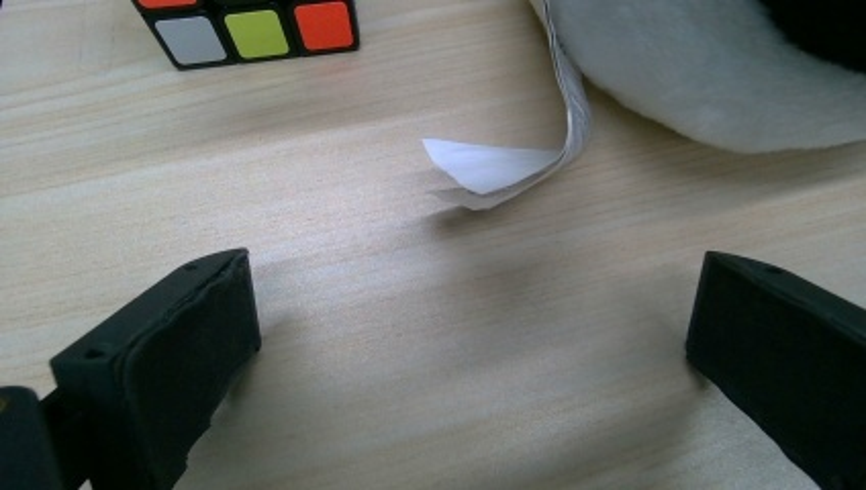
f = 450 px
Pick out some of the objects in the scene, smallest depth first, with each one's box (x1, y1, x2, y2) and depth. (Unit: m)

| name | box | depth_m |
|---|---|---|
| gray plush toy | [549, 0, 866, 153] | 0.077 |
| rubik's cube | [133, 0, 359, 69] | 0.122 |

